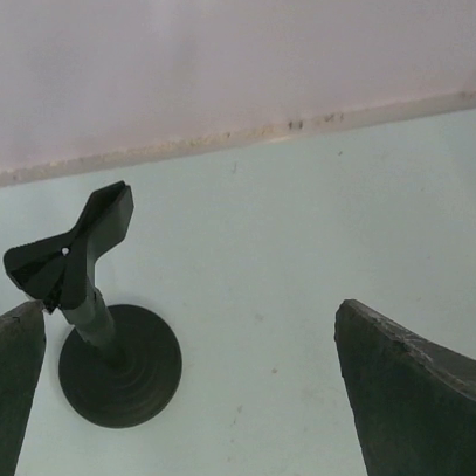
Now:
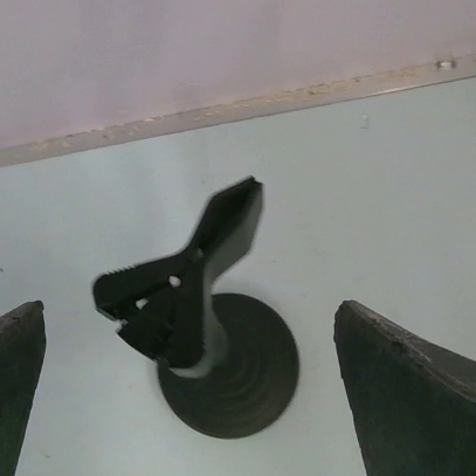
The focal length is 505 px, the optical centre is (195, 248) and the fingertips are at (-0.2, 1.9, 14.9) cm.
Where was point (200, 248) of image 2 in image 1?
[83, 228]
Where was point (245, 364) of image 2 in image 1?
[134, 361]
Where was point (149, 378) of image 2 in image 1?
[50, 372]
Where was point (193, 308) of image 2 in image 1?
[79, 270]
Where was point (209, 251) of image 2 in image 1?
[89, 230]
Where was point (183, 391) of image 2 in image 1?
[78, 385]
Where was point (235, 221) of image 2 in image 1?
[109, 210]
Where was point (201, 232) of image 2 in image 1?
[85, 218]
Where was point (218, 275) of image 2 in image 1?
[99, 256]
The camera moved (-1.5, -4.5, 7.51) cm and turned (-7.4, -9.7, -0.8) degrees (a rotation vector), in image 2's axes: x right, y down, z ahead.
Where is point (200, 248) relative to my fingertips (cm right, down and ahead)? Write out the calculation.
In image 1: (83, 228)
Lens distortion: small
With the camera's turn undone = (83, 228) rotated by (7.4, 9.7, 0.8) degrees = (170, 162)
Parallax in y = 162 - 248 = -86 px
Pixels from centre = 162 - 248 = -86 px
Depth = (focal length * move down - pixels from centre * move ahead) / parallax = (505 * (-4.5) - (-86) * 7.51) / (-86) = (-2272.5 - (-645.86)) / (-86) = -1626.64 / (-86) = 18.9 cm
Right of the camera = (x - centre x) * depth / focal length = (200 - 195) * 18.9 / 505 = 0.2 cm
Down from the camera = (y - centre y) * depth / focal length = (248 - 248) * 18.9 / 505 = 0.0 cm
Offset = (right, down, depth) - fingertips = (0.2, 0.0, 18.9) - (-0.2, 1.9, 14.9) = (0.4, -1.9, 4.0) cm
If I closed now, would that point be between the fingertips? no
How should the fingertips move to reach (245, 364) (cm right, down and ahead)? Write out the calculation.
In image 1: (134, 361)
Lens distortion: small
With the camera's turn undone = (134, 361) rotated by (7.4, 9.7, 0.8) degrees = (219, 293)
Parallax in y = 293 - 364 = -71 px
Pixels from centre = 293 - 248 = 45 px
Depth = (focal length * move down - pixels from centre * move ahead) / parallax = (505 * (-4.5) - 45 * 7.51) / (-71) = (-2272.5 - 337.95) / (-71) = -2610.45 / (-71) = 36.8 cm
Right of the camera = (x - centre x) * depth / focal length = (245 - 195) * 36.8 / 505 = 3.6 cm
Down from the camera = (y - centre y) * depth / focal length = (364 - 248) * 36.8 / 505 = 8.5 cm
Offset = (right, down, depth) - fingertips = (3.6, 8.5, 36.8) - (-0.2, 1.9, 14.9) = (3.8, 6.6, 21.9) cm
If I closed now, would that point be between the fingertips? no
